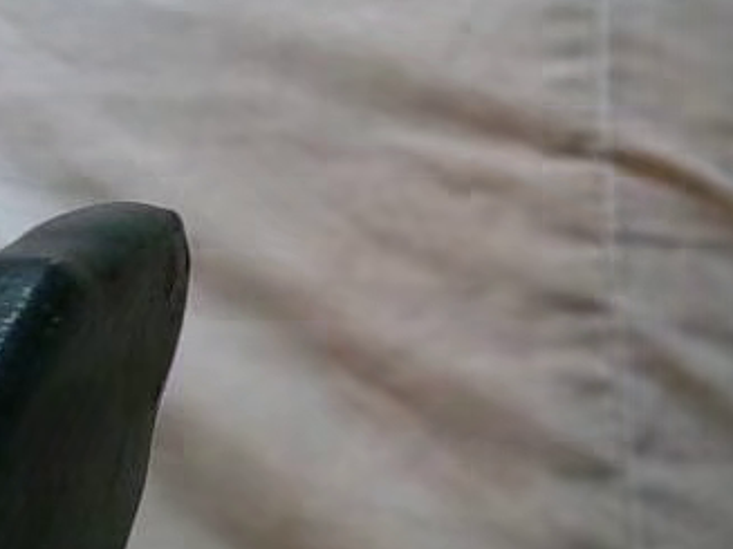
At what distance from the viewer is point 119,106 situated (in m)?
0.198

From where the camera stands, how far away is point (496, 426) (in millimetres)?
142

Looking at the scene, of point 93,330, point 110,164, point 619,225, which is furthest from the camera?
point 110,164

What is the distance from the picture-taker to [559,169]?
6.18 inches

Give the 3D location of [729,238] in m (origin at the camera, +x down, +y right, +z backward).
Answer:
(-0.006, 0.060, -0.143)

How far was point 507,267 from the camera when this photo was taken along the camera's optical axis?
0.152 metres

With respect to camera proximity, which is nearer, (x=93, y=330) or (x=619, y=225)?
(x=93, y=330)

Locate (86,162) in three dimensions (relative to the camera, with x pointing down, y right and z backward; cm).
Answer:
(-2.3, -5.7, -19.3)

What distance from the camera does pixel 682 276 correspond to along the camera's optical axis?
142 millimetres

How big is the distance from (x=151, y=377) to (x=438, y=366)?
6.4cm

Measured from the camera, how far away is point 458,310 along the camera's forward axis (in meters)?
0.152

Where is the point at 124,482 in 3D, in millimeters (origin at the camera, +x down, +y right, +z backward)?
(20, -23, -88)

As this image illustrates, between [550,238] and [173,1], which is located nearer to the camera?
[550,238]

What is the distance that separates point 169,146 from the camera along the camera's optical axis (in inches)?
7.43

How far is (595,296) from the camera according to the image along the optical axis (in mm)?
145

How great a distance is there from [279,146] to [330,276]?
3.2cm

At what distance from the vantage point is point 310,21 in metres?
0.192

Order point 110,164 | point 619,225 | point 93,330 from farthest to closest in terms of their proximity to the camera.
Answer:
1. point 110,164
2. point 619,225
3. point 93,330

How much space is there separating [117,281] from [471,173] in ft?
0.303

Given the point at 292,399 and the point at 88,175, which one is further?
the point at 88,175

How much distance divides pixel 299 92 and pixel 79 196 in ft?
0.161

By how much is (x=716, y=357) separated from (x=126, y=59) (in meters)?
0.140

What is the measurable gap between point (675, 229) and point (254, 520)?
8.4 cm
